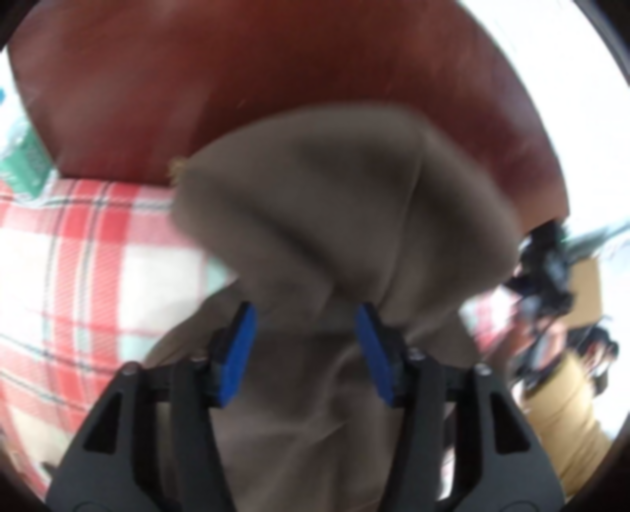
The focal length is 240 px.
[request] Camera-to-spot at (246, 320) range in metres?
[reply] 0.101 m.
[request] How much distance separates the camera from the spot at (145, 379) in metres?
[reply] 0.065 m.
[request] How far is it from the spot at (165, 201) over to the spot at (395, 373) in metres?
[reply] 0.238 m.
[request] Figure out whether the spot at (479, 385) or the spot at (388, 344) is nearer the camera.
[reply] The spot at (479, 385).
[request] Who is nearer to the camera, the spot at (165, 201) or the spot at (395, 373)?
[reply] The spot at (395, 373).
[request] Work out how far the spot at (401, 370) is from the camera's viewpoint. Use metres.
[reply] 0.073 m.
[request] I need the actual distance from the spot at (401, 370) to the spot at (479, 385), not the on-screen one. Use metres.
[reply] 0.029 m.
